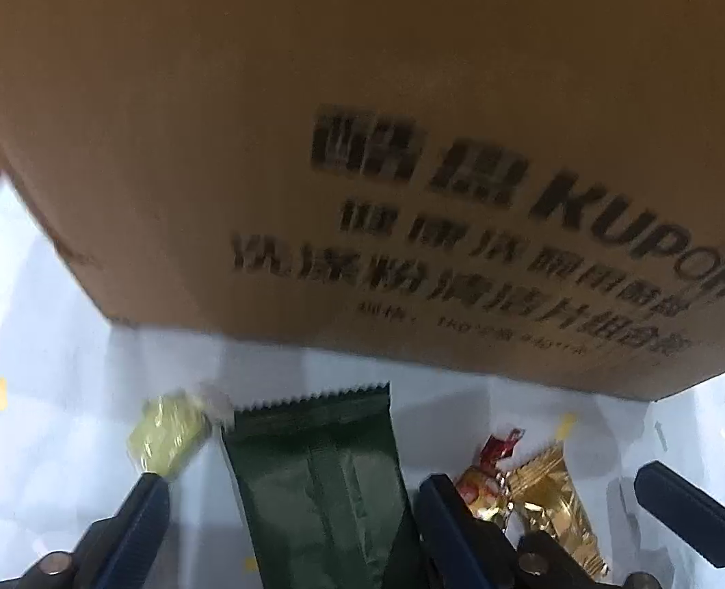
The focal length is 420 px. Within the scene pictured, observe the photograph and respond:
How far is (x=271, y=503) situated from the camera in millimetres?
105

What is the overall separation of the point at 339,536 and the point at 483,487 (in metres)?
0.045

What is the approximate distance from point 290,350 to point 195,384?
0.108 feet

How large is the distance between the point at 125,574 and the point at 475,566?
7.5 cm

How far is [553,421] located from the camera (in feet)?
0.462

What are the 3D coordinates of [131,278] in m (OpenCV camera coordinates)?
(-0.059, -0.006, 0.098)

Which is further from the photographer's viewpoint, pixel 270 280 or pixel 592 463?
pixel 592 463

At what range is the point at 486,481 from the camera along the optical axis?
0.114 metres

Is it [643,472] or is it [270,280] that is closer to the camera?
[270,280]

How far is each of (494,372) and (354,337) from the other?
0.051 m

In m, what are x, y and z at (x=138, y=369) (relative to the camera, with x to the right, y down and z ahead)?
(-0.073, 0.023, 0.122)

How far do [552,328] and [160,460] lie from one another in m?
0.116

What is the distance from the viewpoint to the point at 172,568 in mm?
94

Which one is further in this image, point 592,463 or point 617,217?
point 592,463

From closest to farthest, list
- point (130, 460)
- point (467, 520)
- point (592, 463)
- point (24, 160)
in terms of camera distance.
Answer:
1. point (24, 160)
2. point (467, 520)
3. point (130, 460)
4. point (592, 463)

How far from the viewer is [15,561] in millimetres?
79

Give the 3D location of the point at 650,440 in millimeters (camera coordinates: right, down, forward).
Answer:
(131, 55, 147)

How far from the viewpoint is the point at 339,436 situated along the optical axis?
119 millimetres

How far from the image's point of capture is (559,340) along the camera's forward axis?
111 millimetres

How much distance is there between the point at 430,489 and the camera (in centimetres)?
10.5

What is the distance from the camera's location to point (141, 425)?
11.0 cm

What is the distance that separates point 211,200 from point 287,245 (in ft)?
0.061

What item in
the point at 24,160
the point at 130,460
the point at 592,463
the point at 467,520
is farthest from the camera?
the point at 592,463
